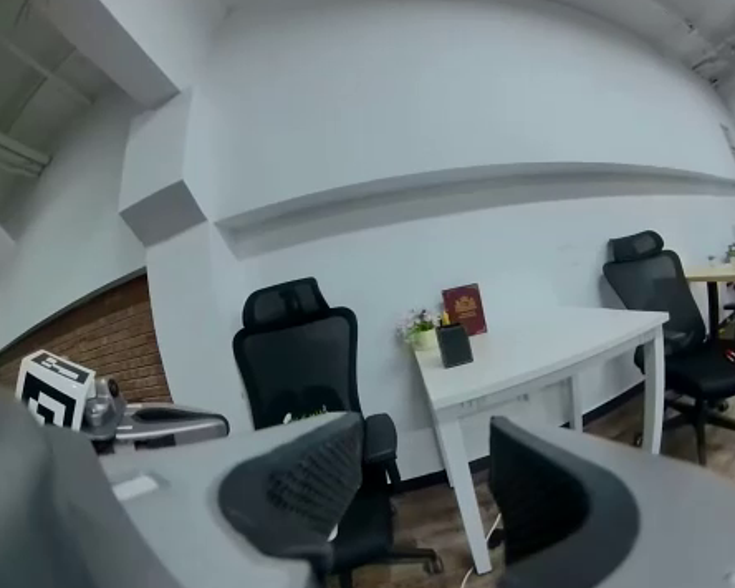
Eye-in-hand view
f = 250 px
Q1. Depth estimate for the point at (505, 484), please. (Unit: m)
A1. 0.076 m

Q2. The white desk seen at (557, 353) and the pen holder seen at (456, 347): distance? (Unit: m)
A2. 0.283 m

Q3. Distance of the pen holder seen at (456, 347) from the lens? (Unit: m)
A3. 0.683 m

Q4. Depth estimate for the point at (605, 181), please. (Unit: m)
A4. 1.044 m

